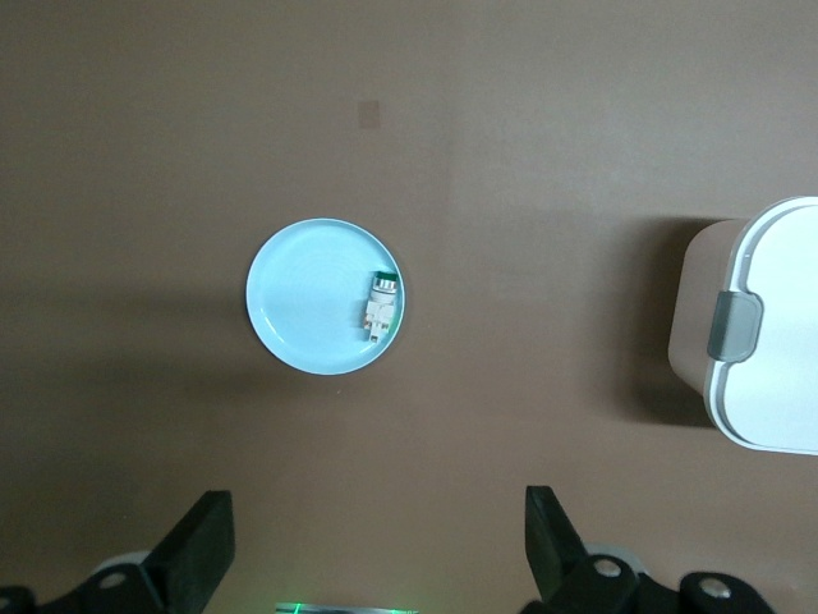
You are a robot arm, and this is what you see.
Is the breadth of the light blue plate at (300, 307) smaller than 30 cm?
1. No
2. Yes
2.
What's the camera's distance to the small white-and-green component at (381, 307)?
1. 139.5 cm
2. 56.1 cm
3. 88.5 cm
2.
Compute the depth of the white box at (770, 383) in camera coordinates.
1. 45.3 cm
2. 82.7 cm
1.
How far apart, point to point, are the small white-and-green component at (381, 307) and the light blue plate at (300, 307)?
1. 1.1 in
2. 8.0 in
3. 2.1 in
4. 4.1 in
4.
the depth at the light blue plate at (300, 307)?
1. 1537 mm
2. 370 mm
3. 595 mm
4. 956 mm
3.
